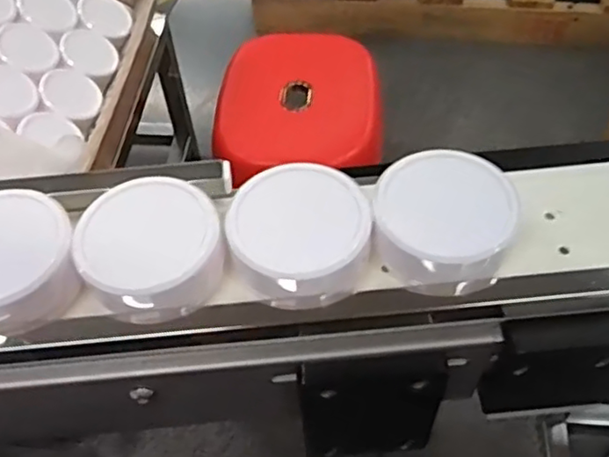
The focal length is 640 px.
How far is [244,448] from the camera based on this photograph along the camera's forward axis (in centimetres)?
91.0

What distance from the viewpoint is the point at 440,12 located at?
1.39 meters

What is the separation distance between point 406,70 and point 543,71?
0.29 metres

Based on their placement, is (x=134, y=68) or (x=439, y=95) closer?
(x=134, y=68)

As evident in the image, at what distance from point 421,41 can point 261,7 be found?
1.265ft

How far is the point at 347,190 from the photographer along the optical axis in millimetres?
343

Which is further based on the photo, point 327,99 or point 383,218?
point 327,99

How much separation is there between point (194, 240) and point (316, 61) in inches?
29.37

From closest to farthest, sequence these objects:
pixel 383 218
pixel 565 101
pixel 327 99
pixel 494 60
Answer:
pixel 383 218, pixel 327 99, pixel 565 101, pixel 494 60

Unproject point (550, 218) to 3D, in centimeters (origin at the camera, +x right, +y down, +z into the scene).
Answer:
(14.4, -0.6, 37.5)

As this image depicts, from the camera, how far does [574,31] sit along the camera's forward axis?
4.517 ft

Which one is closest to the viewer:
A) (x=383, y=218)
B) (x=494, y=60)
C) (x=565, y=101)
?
(x=383, y=218)

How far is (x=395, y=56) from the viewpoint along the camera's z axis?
1.39 metres

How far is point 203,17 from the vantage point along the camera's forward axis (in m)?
1.63

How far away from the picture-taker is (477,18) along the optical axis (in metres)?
1.39

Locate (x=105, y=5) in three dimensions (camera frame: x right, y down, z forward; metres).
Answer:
(-0.277, -0.311, 0.894)

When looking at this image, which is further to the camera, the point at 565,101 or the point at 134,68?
the point at 565,101

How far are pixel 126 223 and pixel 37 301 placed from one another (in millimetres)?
60

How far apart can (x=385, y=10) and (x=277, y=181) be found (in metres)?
1.18

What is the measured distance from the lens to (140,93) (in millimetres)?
906

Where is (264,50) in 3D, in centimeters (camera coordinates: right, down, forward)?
(-6.4, -28.8, 103.7)

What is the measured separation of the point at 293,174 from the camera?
1.149ft

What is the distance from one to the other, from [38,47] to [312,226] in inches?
24.78
